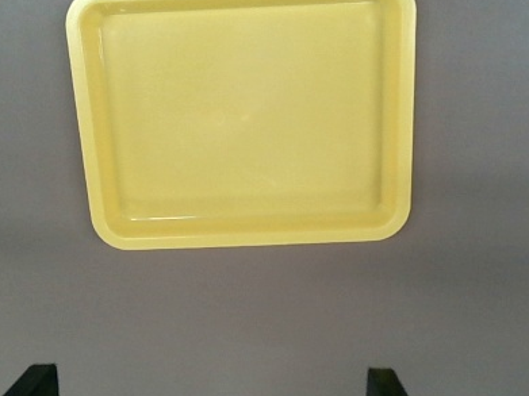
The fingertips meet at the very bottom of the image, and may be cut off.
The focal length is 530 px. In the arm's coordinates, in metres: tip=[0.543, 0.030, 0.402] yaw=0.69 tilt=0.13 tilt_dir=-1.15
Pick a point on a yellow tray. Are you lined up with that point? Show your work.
Yellow tray: at (245, 106)
Where the gripper would land: (251, 156)
Offset right in the image ≈ -0.006 m
Offset up in the image ≈ 0.054 m
Image right, in the arm's axes = (cos(yaw), sin(yaw)) = (cos(0.69), sin(0.69)) = (0.771, 0.637)
Image up, in the arm's axes = (-sin(yaw), cos(yaw)) = (-0.637, 0.771)
Move = offset right * image right + offset up * image up = -0.006 * (0.771, 0.637) + 0.054 * (-0.637, 0.771) = (-0.039, 0.038) m
New position = tip + move = (0.543, 0.030) + (-0.039, 0.038) = (0.504, 0.068) m
Length of the move = sqrt((-0.039)^2 + 0.038^2) = 0.054 m
Lined up (within 0.02 m)? 0.054 >= 0.02, so no
